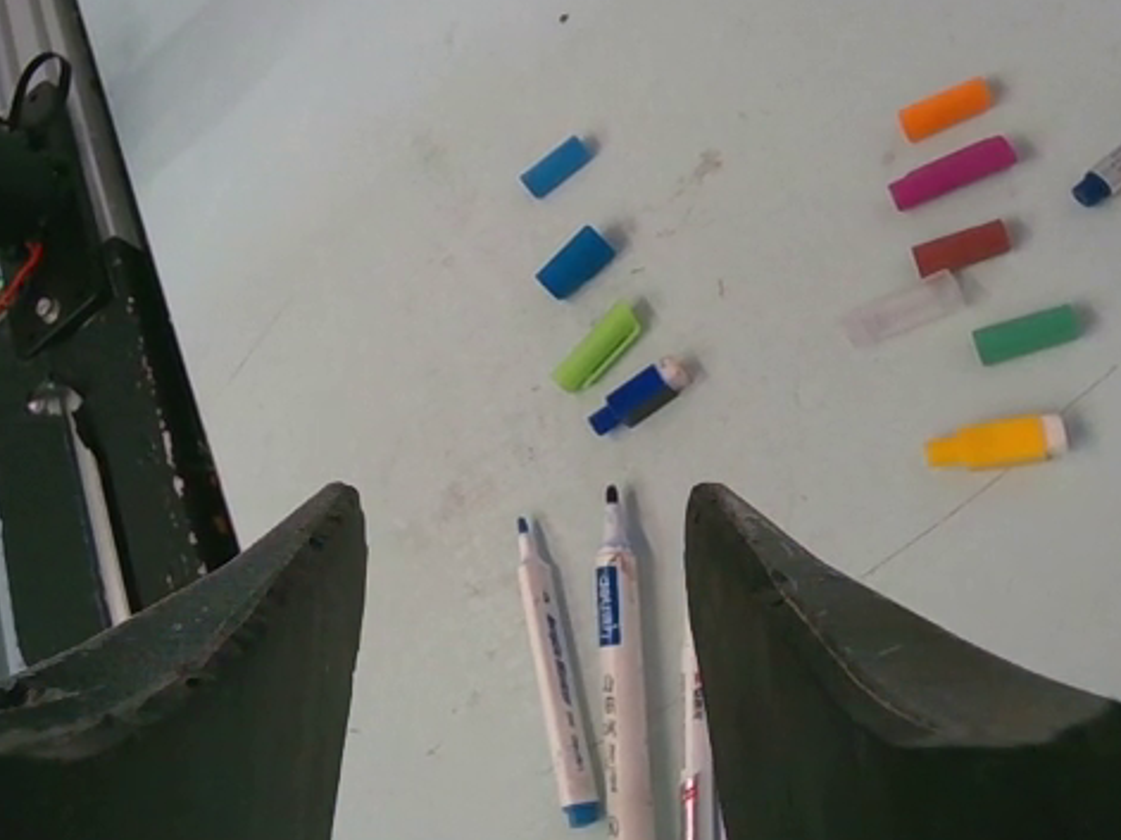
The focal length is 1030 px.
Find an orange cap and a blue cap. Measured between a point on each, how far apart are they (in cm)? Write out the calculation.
Orange cap: pixel (962, 101), depth ≈ 36.5 cm
Blue cap: pixel (584, 255), depth ≈ 41.6 cm
Offset across the image ≈ 14.2 cm
Depth offset = 41.6 - 36.5 = 5.1 cm
Total distance = sqrt(offset across the image^2 + depth offset^2) = sqrt(14.2^2 + 5.1^2) = 15.1 cm
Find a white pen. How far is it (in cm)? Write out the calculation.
Location: (536, 577)
Opposite edges: (525, 519), (583, 825)
Span in pixels = sqrt((583 - 525)^2 + (825 - 519)^2) = 311 px
Actual span ≈ 11.1 cm
Distance = focal length * actual span / span in pixels = 1030 * 11.1 / 311 = 36.8 cm
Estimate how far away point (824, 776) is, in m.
0.077
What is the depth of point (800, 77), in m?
0.408
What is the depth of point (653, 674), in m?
0.357
